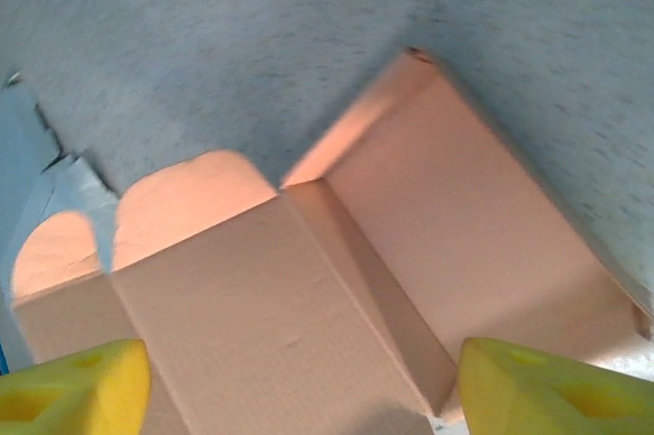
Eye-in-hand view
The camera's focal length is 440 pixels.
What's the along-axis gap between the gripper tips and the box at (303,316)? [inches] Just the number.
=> 4.2
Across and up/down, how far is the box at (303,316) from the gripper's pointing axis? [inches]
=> right: 0.1; down: 3.2
